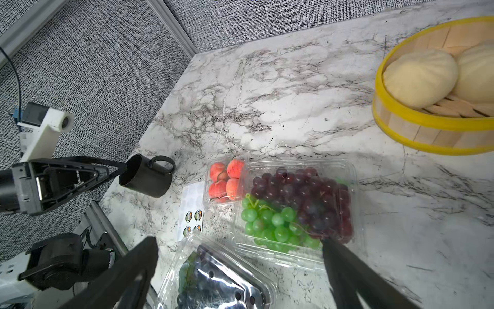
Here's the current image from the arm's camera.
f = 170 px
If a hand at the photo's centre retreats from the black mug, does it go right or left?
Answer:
Right
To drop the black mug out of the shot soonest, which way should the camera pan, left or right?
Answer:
Right
